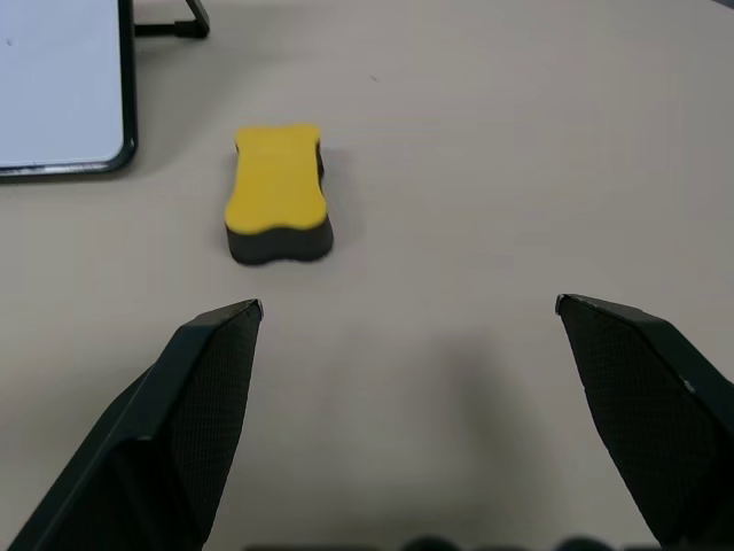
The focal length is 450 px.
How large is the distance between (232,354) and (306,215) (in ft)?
0.289

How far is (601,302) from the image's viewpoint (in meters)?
0.092

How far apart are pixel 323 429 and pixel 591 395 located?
70 millimetres

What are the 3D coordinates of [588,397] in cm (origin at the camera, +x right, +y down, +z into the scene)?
(4.6, 2.5, 9.1)

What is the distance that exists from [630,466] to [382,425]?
68 millimetres

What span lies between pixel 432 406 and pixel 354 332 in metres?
0.034

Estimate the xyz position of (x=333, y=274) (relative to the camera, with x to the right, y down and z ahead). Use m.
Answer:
(-0.010, 0.000, 0.166)

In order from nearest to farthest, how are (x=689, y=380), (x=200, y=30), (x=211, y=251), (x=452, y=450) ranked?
(x=689, y=380) < (x=452, y=450) < (x=211, y=251) < (x=200, y=30)

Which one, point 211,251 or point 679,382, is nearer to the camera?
point 679,382

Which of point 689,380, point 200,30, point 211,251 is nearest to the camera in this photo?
point 689,380

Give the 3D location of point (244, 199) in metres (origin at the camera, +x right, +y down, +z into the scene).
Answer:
(-0.043, -0.028, 0.167)

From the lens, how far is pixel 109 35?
0.214 meters

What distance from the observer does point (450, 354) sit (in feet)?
0.468

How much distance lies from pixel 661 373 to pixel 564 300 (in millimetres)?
35

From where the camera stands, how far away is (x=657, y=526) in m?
0.069

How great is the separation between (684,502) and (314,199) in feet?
0.449

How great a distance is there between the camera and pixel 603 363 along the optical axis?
85 millimetres

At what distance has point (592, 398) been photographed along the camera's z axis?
9.0cm

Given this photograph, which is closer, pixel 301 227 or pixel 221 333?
pixel 221 333

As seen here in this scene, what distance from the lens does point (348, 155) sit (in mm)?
209

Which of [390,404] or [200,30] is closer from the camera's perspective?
[390,404]

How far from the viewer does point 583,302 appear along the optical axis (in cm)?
9.3

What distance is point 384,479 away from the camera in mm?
121
